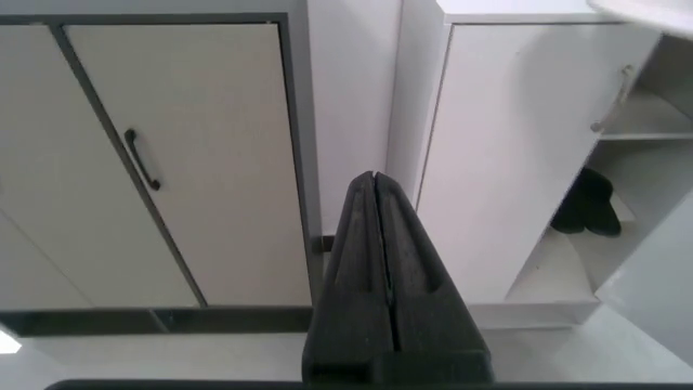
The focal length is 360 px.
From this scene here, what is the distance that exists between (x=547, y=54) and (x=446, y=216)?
0.935ft

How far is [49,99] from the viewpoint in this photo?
0.46m

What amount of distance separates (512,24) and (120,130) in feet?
1.66

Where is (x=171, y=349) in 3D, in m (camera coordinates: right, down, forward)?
(-0.454, 0.391, 0.930)

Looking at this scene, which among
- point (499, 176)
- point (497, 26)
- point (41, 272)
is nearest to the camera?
point (497, 26)

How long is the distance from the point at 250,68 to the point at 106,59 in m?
0.17

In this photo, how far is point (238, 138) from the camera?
487mm

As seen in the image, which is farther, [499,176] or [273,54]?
[499,176]

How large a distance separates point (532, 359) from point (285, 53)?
3.168 ft

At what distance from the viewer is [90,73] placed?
1.418 feet

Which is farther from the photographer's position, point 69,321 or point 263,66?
point 69,321

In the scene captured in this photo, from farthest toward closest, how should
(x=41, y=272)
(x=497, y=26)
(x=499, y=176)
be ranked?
1. (x=41, y=272)
2. (x=499, y=176)
3. (x=497, y=26)

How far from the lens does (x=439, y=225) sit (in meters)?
0.63

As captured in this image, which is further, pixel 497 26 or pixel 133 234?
pixel 133 234

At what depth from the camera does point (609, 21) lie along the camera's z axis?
0.39 m

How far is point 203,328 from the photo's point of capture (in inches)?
36.99

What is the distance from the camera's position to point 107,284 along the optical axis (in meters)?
0.77

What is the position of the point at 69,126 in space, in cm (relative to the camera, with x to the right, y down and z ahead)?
(-37.6, -10.1, 48.6)

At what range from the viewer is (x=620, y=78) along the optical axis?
441 millimetres

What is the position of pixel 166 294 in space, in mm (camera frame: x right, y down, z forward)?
(-398, 210, 791)

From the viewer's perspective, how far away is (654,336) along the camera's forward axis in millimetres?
795

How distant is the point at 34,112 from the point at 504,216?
2.365 feet

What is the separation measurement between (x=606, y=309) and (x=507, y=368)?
1.191 ft
